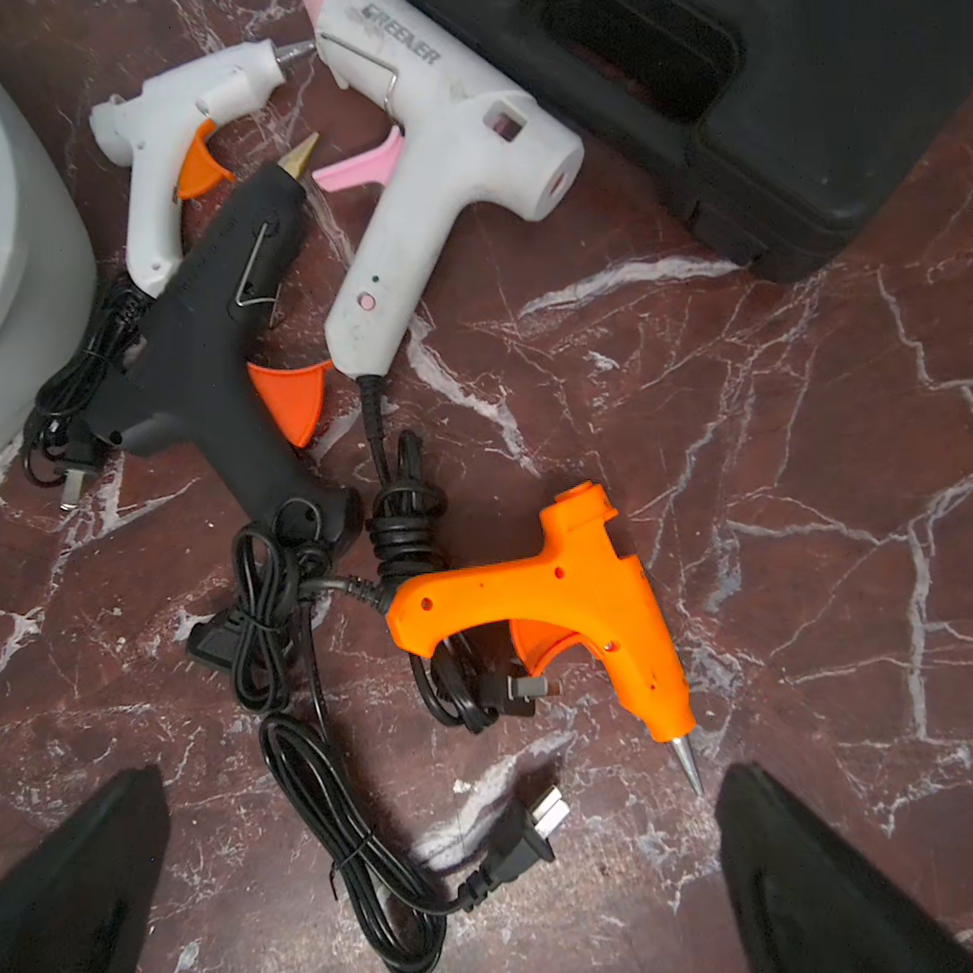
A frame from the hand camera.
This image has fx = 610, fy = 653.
Counting pixel columns from the left edge, does the black glue gun near [205, 325] sit in a lower-numbered column than the orange glue gun near [569, 595]? yes
A lid slides in horizontally and hides the orange glue gun near [569, 595] only after hiding the small white glue gun near [167, 128]. From which side of the image does it enter: left or right? left
As a diptych made by cutting this image in two, which panel shows the black glue gun near [205, 325], right or left? left
Calling sorted(objects, key=lambda o: o.y) on pixel coordinates with y pointing down, which is first, the small white glue gun near [167, 128] or the black glue gun near [205, 325]? the small white glue gun
